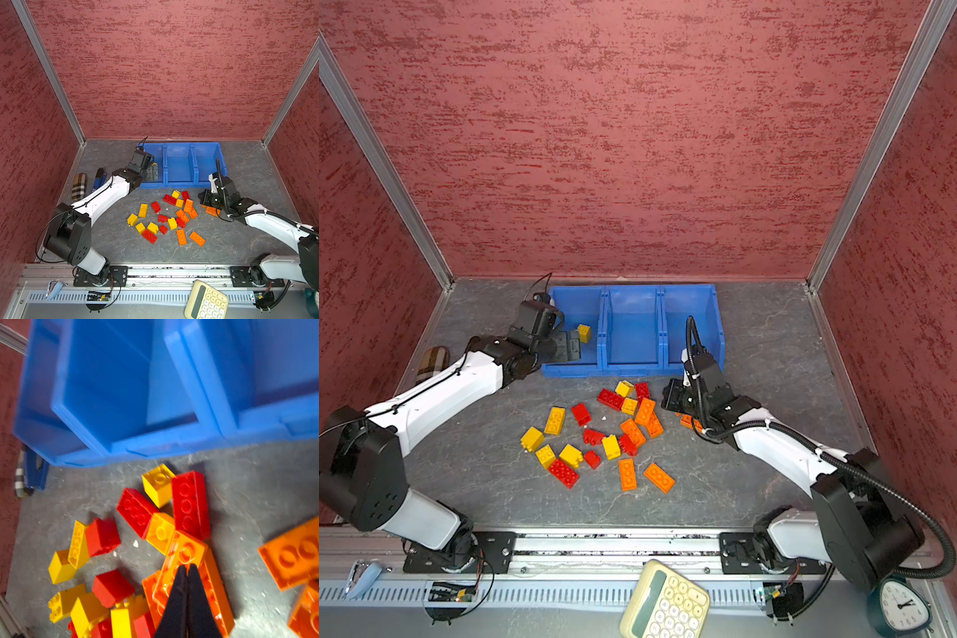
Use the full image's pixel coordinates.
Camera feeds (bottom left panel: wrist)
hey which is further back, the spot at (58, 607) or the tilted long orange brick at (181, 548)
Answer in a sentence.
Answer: Out of the spot at (58, 607) and the tilted long orange brick at (181, 548), the one further from the camera is the spot at (58, 607).
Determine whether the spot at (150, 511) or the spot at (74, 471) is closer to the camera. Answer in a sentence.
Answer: Of the spot at (150, 511) and the spot at (74, 471), the one in front from the camera's view is the spot at (150, 511).
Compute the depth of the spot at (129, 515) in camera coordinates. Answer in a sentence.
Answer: The depth at the spot at (129, 515) is 24.6 centimetres.
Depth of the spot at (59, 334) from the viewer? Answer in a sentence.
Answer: In this image, the depth of the spot at (59, 334) is roughly 33.7 centimetres.
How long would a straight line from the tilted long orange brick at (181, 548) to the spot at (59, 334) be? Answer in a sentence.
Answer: Going straight from the tilted long orange brick at (181, 548) to the spot at (59, 334) covers 39.4 centimetres.
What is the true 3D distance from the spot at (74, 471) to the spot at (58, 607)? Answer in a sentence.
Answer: The actual distance between the spot at (74, 471) and the spot at (58, 607) is close to 22.4 centimetres.
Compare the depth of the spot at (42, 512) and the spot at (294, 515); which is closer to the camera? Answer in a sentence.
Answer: Of the spot at (294, 515) and the spot at (42, 512), the one nearer the lens is the spot at (294, 515).
